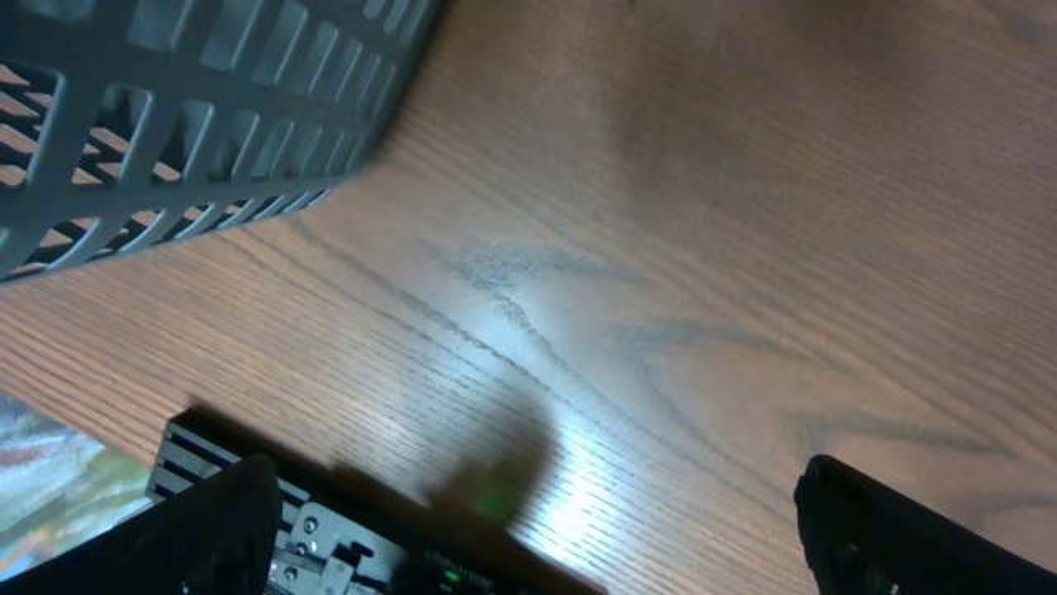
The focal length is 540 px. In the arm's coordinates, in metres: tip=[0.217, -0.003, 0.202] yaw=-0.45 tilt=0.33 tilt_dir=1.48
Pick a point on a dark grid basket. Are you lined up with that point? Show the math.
Dark grid basket: pixel (195, 109)
Where the gripper would land: (573, 300)
Offset right in the image ≈ -0.105 m
Offset up in the image ≈ 0.077 m
Image right, in the arm's axes = (cos(yaw), sin(yaw)) = (cos(-0.45), sin(-0.45)) = (0.900, -0.435)
Image up, in the arm's axes = (-sin(yaw), cos(yaw)) = (0.435, 0.900)
Move = offset right × image right + offset up × image up = -0.105 × (0.900, -0.435) + 0.077 × (0.435, 0.900) = (-0.061, 0.115) m
Target = tip + move = (0.217, -0.003) + (-0.061, 0.115) = (0.156, 0.112) m
Distance to move = √((-0.061)² + 0.115²) = 0.130 m
Lined up (within 0.02 m)? 0.130 ≥ 0.02, so no
